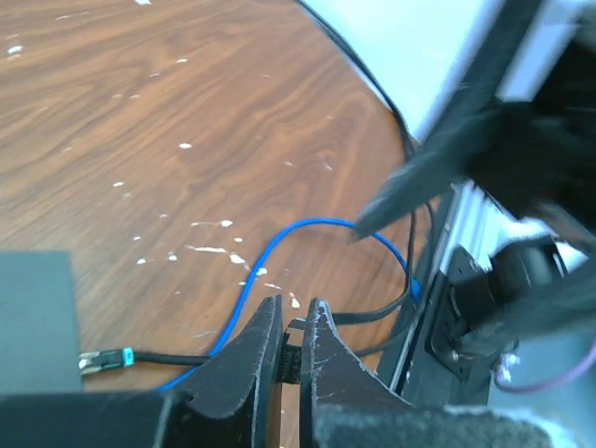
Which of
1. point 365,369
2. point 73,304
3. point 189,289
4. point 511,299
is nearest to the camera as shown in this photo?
point 365,369

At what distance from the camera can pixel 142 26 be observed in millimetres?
455

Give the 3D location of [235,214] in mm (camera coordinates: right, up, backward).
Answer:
(-58, 8, -418)

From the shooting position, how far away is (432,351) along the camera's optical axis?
19.39 inches

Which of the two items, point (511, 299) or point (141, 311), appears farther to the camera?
point (511, 299)

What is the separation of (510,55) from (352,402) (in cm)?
15.9

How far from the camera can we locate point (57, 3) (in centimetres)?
40.4

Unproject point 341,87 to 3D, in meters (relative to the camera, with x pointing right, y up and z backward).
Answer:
(0.064, 0.197, -0.641)

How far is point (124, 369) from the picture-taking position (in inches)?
11.85

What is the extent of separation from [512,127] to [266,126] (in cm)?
34.0

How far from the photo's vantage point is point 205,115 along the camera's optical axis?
453 millimetres

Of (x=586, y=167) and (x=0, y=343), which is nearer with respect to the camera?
(x=586, y=167)

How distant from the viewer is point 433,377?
0.481 meters

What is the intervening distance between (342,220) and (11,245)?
316 millimetres

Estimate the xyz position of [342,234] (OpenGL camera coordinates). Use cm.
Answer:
(5.1, -1.2, -49.8)

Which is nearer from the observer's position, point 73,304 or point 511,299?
point 73,304

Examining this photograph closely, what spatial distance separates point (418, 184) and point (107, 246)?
240 millimetres

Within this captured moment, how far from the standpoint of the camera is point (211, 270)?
1.232ft

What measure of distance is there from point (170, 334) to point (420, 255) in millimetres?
357

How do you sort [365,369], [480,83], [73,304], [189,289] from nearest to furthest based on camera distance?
[365,369] < [480,83] < [73,304] < [189,289]

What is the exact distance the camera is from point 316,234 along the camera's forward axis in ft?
1.549

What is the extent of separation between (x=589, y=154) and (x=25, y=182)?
0.344m

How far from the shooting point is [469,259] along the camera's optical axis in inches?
24.89
